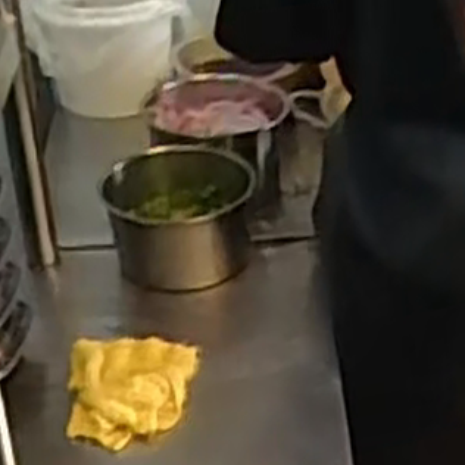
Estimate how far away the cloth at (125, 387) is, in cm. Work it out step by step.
Opposite edges: (69, 367), (199, 367)
True size ≈ 12.2 cm
Size in pixels = 199 − 69 = 130 px
Focal length ≈ 1150 px
Depth = focal length × true size / size in pixels = 1150 × 12.2 / 130 = 107.9 cm
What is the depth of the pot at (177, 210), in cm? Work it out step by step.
Opposite edges: (99, 194), (253, 194)
True size ≈ 16.2 cm
Size in pixels = 253 − 99 = 154 px
Depth = focal length × true size / size in pixels = 1150 × 16.2 / 154 = 121.0 cm
